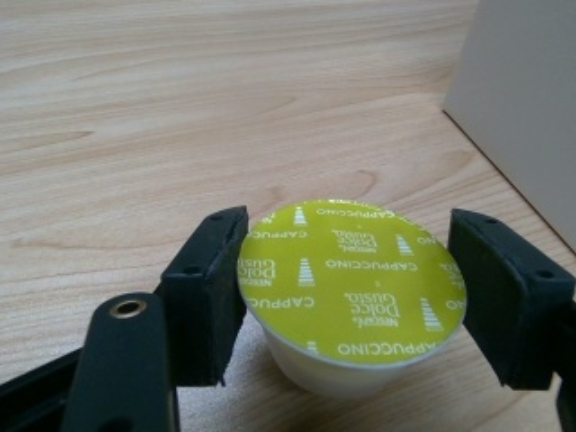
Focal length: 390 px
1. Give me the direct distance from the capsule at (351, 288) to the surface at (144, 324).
I'd say 0.036 m.
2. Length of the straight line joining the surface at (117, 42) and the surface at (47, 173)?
Somewhere around 0.110 m.
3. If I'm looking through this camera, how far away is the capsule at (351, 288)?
0.072 m from the camera.
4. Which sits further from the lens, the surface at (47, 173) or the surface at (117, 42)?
The surface at (117, 42) is more distant.
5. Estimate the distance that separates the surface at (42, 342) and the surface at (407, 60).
My estimate is 0.225 m.
